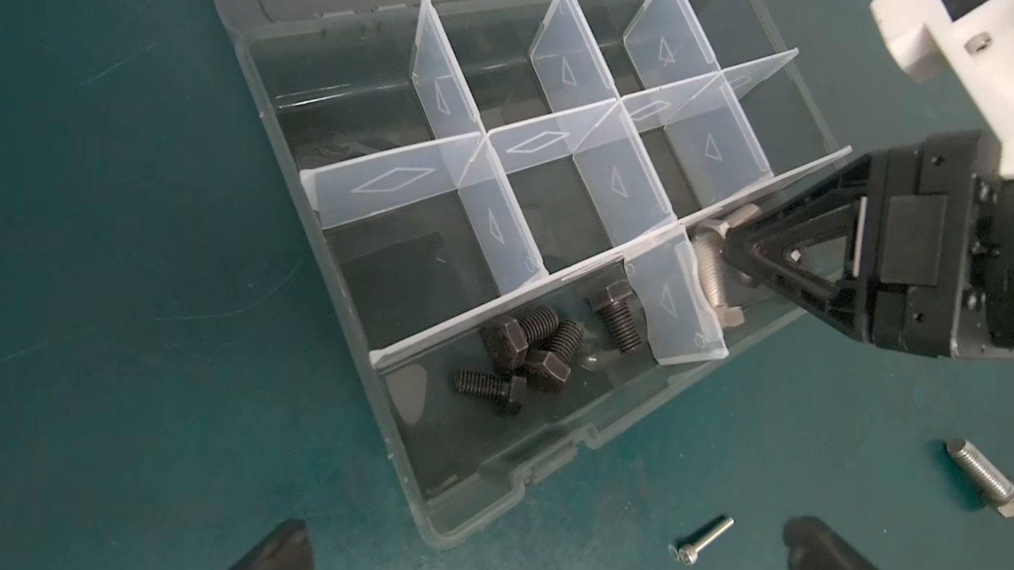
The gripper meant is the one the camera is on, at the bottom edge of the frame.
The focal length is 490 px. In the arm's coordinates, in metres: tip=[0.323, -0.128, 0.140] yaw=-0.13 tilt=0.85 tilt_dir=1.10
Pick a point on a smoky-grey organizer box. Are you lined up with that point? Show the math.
Smoky-grey organizer box: at (495, 504)
Going straight down, the gripper lands at: (458, 512)
Error right in the image ≈ 0.013 m
Error up in the image ≈ 0.002 m
Image right, in the arm's axes = (cos(yaw), sin(yaw)) = (cos(-0.13), sin(-0.13)) = (0.992, -0.130)
Image up, in the arm's axes = (-sin(yaw), cos(yaw)) = (0.130, 0.992)
Move = error right × image right + error up × image up = 0.013 × (0.992, -0.130) + 0.002 × (0.130, 0.992) = (0.013, 0.000) m
Goal = tip + move = (0.323, -0.128) + (0.013, 0.000) = (0.336, -0.128) m
Distance to move = √(0.013² + 0.000²) = 0.013 m
Lined up (within 0.02 m)? 0.013 < 0.02, so yes
